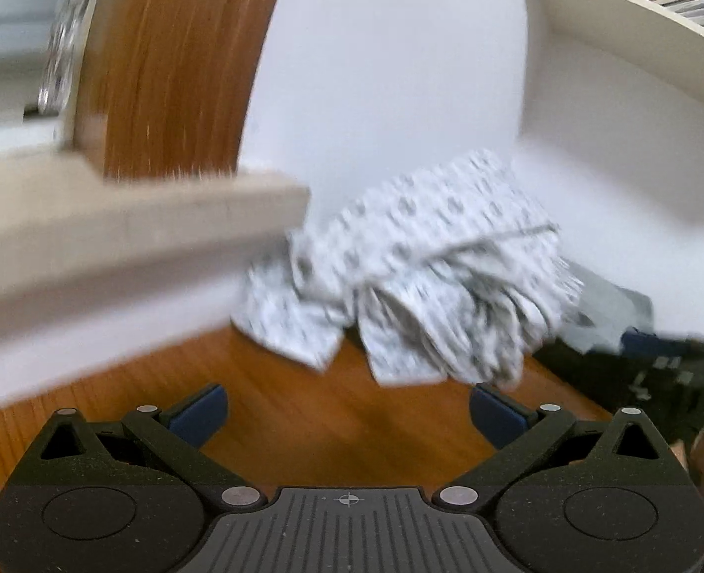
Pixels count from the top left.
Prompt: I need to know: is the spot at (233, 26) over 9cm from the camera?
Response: yep

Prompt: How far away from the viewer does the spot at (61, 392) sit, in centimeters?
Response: ~16.1cm

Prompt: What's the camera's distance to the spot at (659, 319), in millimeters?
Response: ~532mm

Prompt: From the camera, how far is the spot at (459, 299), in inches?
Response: ~10.7in

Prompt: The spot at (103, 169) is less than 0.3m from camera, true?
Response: yep

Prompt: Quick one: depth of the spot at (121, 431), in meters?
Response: ~0.080m

